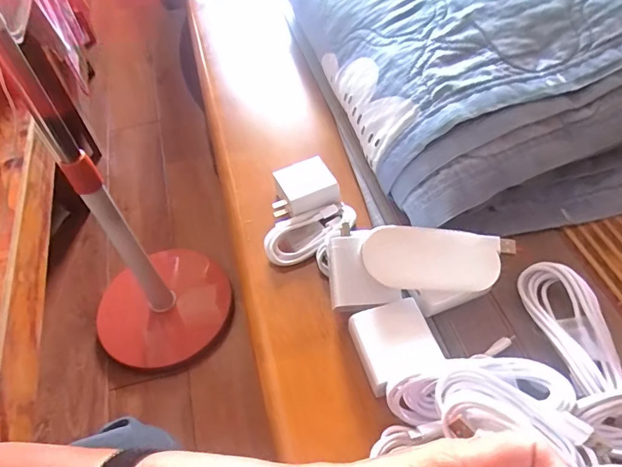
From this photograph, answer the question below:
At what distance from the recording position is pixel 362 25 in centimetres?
52.9

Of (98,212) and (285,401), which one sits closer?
(285,401)

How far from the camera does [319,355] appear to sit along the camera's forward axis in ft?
1.173

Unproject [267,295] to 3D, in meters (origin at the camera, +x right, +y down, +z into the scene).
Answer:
(-0.038, 0.054, 0.397)

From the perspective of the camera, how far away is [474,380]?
28.8 cm

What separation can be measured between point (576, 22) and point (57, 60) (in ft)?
3.228

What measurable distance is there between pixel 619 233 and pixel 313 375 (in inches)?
12.39

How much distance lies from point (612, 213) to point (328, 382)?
0.321 meters

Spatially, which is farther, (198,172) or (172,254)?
(198,172)

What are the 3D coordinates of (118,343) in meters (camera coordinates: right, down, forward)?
(-0.452, 0.257, 1.063)

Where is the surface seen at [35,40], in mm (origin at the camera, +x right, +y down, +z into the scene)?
(-556, -390, 916)

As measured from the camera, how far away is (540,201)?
1.447 feet

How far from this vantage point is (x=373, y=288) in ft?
1.137

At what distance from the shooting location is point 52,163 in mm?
990

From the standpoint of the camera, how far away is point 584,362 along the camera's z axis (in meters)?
0.317

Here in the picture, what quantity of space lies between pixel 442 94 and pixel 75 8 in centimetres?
92.0

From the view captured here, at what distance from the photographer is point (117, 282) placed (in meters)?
0.996

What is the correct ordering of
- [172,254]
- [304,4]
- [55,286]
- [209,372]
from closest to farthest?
[304,4] → [209,372] → [55,286] → [172,254]

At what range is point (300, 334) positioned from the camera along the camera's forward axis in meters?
0.367

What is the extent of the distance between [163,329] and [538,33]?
0.985 m

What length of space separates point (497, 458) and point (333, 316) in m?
0.180

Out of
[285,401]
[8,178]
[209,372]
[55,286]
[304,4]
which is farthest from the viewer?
[55,286]

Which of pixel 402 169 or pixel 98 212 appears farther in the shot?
pixel 98 212
